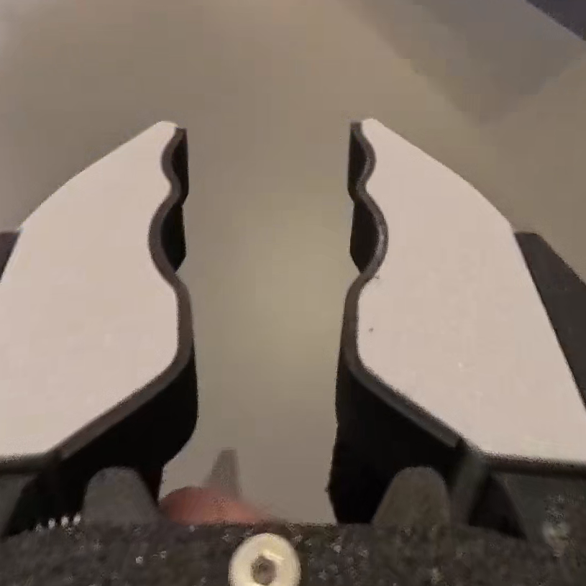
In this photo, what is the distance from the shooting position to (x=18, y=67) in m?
0.302

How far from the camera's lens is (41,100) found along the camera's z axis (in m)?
0.290

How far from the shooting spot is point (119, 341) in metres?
0.077

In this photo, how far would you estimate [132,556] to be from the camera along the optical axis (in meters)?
0.056

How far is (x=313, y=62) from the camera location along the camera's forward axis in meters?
0.290

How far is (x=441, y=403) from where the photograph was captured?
2.83 inches

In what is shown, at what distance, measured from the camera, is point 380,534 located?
0.058 metres

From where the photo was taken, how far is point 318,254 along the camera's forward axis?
0.793ft
